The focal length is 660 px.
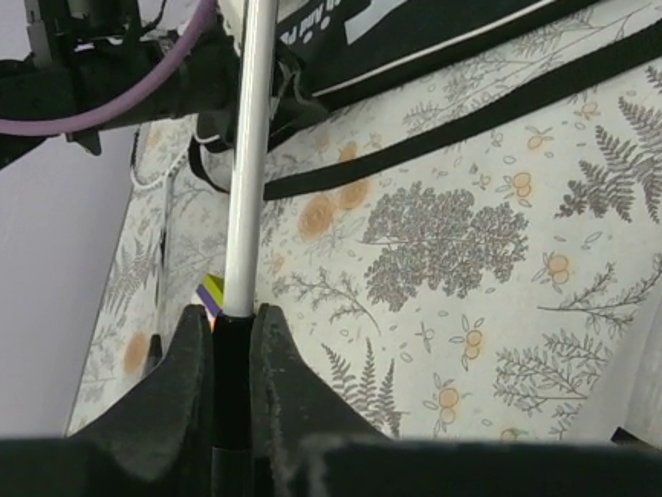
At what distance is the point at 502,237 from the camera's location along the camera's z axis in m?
0.398

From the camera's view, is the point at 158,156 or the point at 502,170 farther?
the point at 158,156

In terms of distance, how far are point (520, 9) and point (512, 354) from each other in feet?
0.708

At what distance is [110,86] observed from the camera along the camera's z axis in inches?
16.48

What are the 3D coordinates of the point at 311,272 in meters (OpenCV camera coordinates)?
(-0.017, 0.019, 0.513)

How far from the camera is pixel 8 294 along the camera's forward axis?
0.802 meters

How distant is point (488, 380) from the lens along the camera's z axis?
1.219 ft

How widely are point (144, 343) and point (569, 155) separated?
1.496 feet

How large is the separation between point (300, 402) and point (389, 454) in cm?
5.7

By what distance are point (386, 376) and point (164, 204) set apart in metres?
0.417

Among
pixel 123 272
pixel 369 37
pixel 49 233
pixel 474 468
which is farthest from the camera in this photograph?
pixel 49 233

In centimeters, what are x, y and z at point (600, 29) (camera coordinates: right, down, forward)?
(15.1, -12.5, 39.8)

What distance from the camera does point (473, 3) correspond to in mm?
465

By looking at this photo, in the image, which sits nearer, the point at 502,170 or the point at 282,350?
the point at 282,350

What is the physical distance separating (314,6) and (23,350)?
556mm

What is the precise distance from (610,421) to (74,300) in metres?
0.757

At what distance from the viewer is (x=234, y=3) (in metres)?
0.439

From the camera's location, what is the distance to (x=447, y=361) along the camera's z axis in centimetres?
39.5

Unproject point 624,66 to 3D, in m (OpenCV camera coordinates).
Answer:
(0.155, -0.097, 0.375)

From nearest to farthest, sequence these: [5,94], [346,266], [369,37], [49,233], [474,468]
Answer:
[474,468] → [5,94] → [346,266] → [369,37] → [49,233]

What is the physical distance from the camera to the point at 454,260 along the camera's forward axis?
41.7 cm

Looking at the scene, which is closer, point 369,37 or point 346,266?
point 346,266

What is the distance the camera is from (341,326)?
18.42 inches
